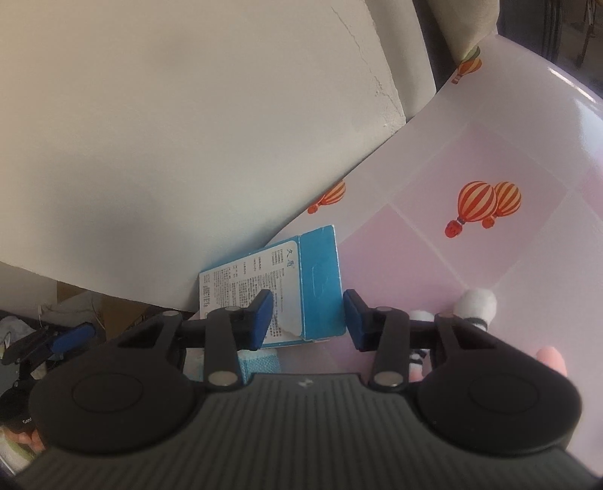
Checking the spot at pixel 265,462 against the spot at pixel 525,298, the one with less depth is the spot at pixel 265,462.
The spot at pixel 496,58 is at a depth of 7.0 in.
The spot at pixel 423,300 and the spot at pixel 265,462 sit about 6.2 in from each other.
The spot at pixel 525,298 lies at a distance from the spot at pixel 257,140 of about 7.7 in.
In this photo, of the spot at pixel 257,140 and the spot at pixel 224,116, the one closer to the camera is the spot at pixel 224,116.
